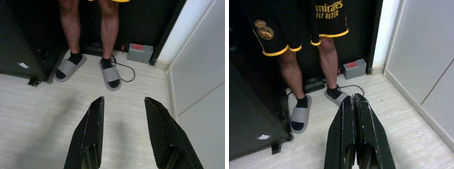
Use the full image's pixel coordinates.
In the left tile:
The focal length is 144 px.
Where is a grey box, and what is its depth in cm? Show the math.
Location: (140, 53)
Edges: (128, 50), (151, 55)
Span in pixels = √((151 - 128)² + (55 - 50)²) = 24 px
Physical span ≈ 16.8 cm
Depth = focal length · physical span / span in pixels = 144 · 16.8 / 24 = 100.8 cm
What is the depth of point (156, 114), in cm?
8.5
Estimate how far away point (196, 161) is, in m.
0.06
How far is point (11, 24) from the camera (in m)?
0.55
